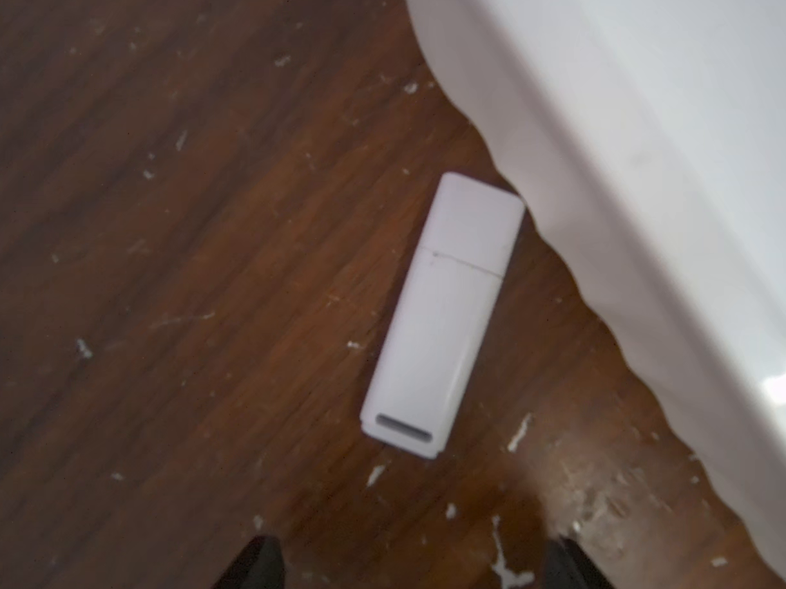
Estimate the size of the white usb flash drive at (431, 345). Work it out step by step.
Actual span ≈ 5.7 cm
Opposite edges: (397, 446), (486, 185)
Apparent span = √((486 - 397)² + (446 - 185)²) = 276 px
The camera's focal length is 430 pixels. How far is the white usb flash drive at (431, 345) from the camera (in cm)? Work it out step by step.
Depth = focal length × actual span / apparent span = 430 × 5.7 / 276 = 8.9 cm
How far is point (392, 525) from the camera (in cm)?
9.9
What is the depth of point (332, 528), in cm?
10.0
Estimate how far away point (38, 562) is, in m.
0.10
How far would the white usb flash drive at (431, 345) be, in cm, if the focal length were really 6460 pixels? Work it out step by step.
Depth = focal length × actual span / apparent span = 6460 × 5.7 / 276 = 133.4 cm
